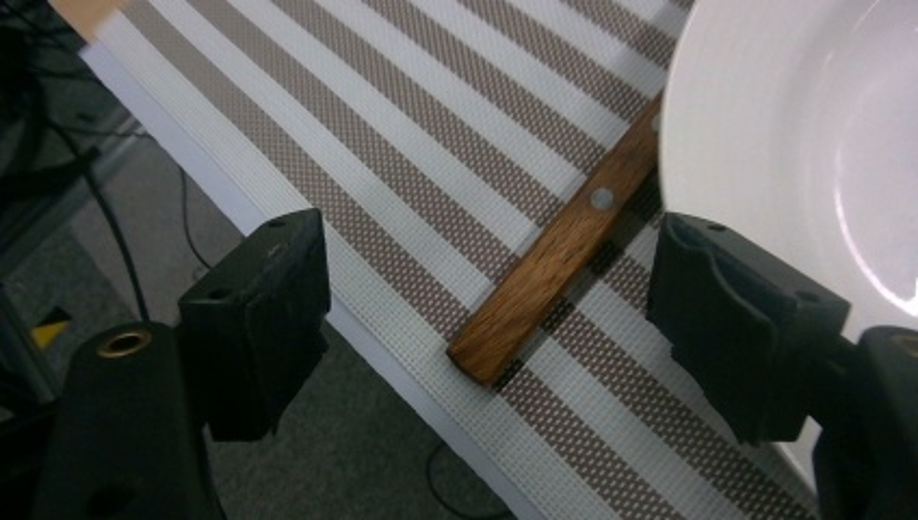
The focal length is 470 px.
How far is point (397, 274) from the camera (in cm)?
15.0
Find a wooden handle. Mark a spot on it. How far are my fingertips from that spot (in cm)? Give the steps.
Where the fingertips would meet: at (480, 239), depth ≈ 10.8 cm
Wooden handle: at (557, 254), depth ≈ 13.7 cm
Ahead = object depth − fingertip depth = 13.7 − 10.8 = 2.9 cm
Right of the fingertips ≈ 2.4 cm
Down from the fingertips ≈ 0.3 cm
Distance = √(ahead² + right² + down²) = √(2.9² + 2.4² + 0.3²) = 3.8 cm
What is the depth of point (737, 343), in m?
0.08
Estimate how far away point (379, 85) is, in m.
0.17
